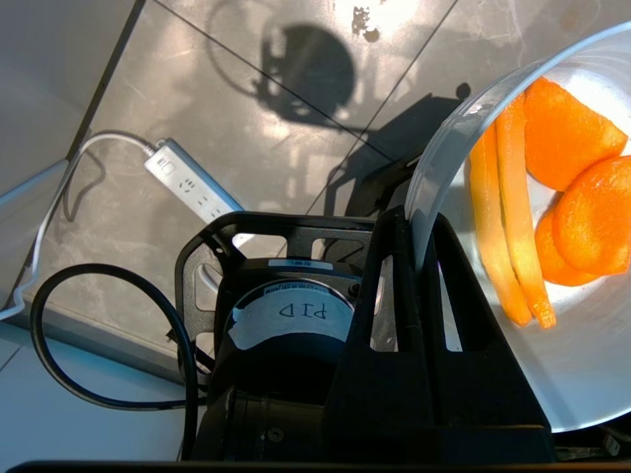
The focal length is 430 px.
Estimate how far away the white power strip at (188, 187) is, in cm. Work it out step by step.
Physical size: about 6.5 cm
Endpoints: (179, 198), (205, 171)
Size in the image = sqrt((205 - 179)^2 + (198 - 171)^2) = 37 px
Distance from the camera = focal length * physical size / size in the image = 430 * 6.5 / 37 = 75.5 cm
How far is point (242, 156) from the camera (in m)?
0.74
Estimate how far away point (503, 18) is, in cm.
68.5
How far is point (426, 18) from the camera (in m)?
0.67
